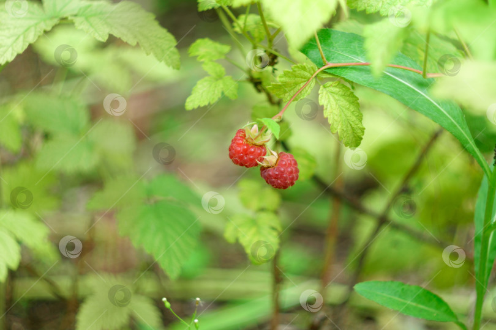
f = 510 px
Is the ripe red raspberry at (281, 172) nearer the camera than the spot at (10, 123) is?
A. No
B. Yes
B

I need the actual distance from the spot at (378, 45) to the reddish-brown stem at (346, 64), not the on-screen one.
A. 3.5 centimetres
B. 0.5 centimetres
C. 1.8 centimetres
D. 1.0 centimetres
A

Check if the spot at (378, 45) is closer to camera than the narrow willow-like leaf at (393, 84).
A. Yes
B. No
A

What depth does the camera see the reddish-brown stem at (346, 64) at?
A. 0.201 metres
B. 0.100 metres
A

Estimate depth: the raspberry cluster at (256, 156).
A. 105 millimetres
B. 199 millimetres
B

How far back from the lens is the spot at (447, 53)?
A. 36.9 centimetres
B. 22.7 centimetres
B

